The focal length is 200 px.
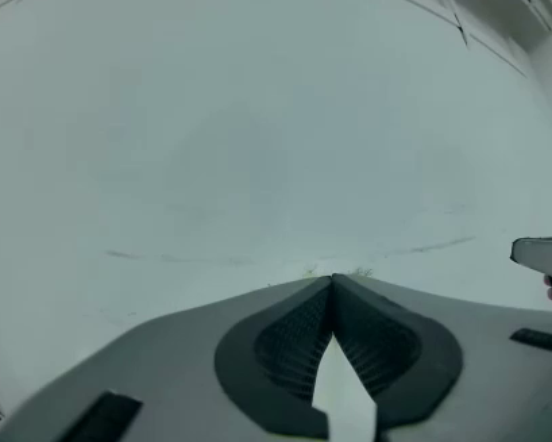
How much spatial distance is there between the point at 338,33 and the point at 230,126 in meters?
0.479

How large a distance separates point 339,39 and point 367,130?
13.17 inches

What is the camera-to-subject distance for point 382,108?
47.6 centimetres

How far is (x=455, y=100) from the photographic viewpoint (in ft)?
1.614

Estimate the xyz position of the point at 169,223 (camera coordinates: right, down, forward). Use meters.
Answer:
(-0.235, 0.012, 0.458)

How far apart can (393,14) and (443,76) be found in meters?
0.355

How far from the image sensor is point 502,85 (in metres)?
0.512

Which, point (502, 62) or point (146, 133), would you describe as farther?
point (502, 62)

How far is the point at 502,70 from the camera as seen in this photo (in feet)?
1.675

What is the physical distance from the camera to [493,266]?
0.522 meters

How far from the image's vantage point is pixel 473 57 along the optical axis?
494mm

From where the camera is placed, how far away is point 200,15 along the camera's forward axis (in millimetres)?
437

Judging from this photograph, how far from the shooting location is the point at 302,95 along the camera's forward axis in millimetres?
463

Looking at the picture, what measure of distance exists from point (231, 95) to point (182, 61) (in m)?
0.181

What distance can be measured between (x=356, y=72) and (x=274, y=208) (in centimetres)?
47.4

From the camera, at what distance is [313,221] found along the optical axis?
1.553ft

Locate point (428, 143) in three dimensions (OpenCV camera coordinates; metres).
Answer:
(0.474, -0.229, 0.488)

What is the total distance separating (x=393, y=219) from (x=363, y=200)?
103 millimetres

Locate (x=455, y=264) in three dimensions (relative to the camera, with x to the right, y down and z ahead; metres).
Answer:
(0.556, 0.175, 0.505)
